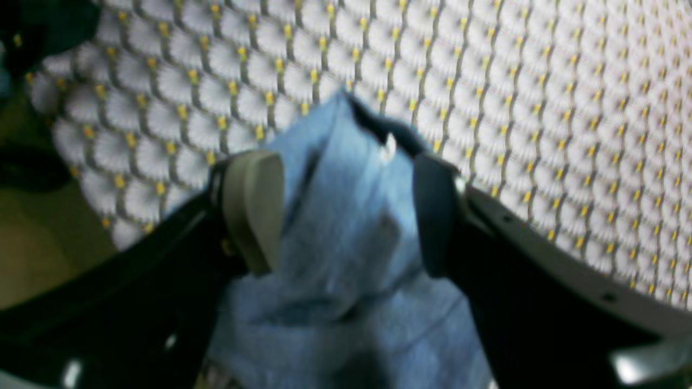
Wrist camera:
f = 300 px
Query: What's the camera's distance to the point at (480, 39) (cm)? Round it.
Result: 25
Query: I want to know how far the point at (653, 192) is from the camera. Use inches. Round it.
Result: 10
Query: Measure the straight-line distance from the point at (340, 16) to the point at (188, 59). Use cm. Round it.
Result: 12
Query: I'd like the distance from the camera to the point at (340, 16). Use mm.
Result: 237
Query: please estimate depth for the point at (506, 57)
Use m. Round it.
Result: 0.26
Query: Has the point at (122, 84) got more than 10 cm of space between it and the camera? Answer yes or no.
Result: Yes
